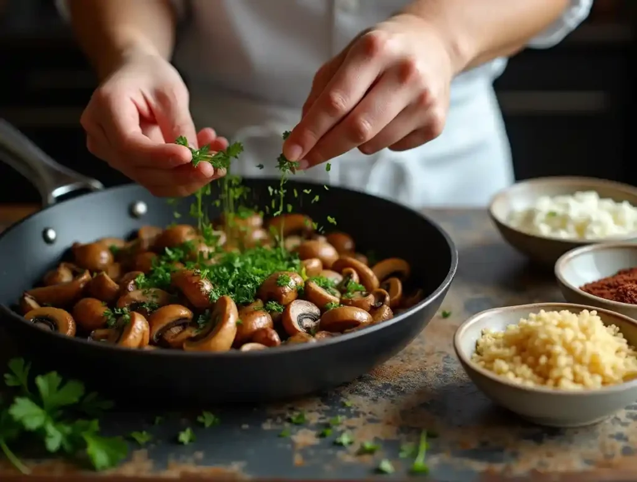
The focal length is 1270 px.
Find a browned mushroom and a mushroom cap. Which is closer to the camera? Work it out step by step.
Browned mushroom: pixel (61, 291), depth ~ 88.1 cm
Mushroom cap: pixel (216, 328), depth ~ 78.2 cm
Compare the depths: 78.2 < 88.1
Closer: mushroom cap
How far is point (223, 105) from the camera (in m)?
1.15
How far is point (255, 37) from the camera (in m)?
1.10
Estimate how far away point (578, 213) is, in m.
1.00
